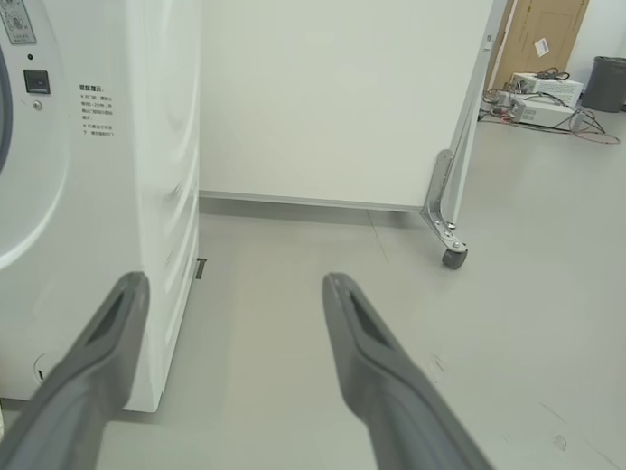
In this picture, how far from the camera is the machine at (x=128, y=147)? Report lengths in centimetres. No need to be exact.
Approximately 39 cm

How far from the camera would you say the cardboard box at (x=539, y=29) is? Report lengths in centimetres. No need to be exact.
Approximately 287 cm

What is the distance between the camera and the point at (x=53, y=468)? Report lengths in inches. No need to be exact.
Approximately 2 in

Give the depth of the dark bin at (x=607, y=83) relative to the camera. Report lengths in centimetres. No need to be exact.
Approximately 287 cm

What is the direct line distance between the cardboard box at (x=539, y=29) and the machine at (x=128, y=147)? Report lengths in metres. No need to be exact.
Approximately 3.03 m

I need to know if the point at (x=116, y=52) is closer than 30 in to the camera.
Yes

